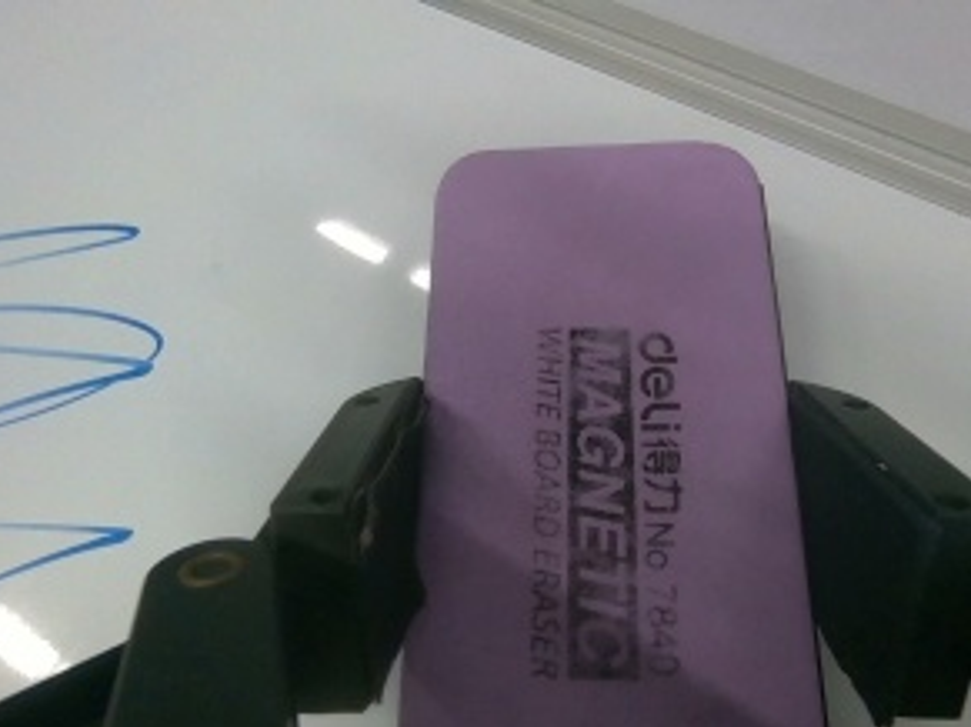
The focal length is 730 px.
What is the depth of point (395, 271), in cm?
14.1
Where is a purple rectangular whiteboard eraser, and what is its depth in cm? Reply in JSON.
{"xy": [612, 668], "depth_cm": 8.0}
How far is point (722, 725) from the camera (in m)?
0.08
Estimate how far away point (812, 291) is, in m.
0.13
